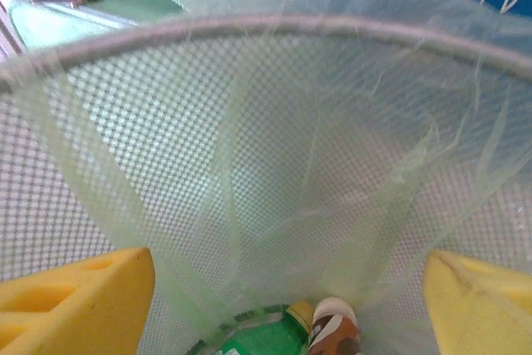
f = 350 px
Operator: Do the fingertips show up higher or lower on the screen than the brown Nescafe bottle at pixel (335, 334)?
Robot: higher
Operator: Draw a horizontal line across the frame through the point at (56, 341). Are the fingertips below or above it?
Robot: above
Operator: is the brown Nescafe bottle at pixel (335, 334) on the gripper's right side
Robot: yep
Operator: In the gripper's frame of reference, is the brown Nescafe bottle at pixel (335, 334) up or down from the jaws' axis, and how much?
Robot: down 13.9 cm
